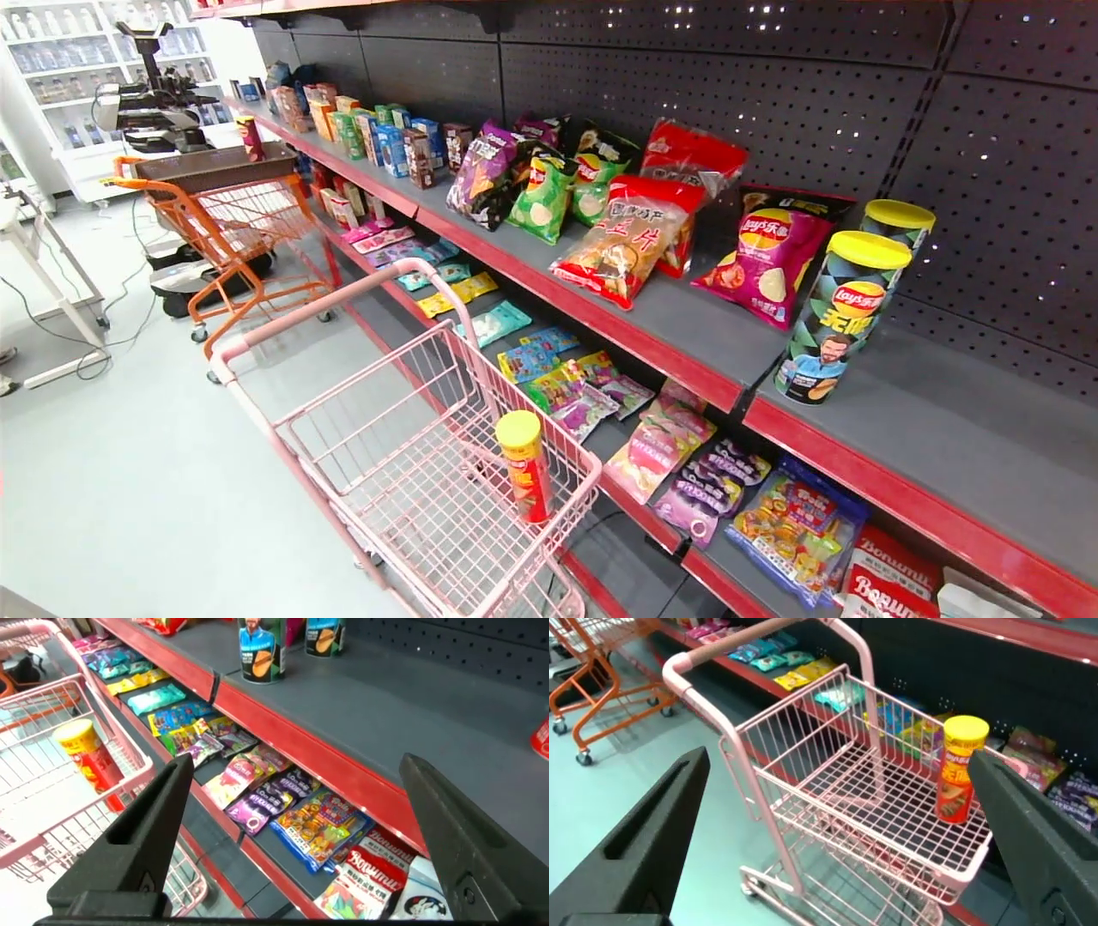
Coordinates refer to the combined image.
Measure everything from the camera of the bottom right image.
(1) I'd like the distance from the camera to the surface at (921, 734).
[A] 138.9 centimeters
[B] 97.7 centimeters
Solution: B
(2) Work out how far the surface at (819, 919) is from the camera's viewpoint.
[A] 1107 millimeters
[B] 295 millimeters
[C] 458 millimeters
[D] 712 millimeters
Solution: A
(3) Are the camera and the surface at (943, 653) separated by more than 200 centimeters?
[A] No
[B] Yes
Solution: A
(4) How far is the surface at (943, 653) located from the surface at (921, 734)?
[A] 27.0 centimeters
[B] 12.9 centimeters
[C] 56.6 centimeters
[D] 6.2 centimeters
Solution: A
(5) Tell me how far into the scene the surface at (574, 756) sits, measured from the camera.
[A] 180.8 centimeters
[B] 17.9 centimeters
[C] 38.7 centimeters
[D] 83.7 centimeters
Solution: A
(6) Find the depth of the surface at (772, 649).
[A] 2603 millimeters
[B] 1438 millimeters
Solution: B
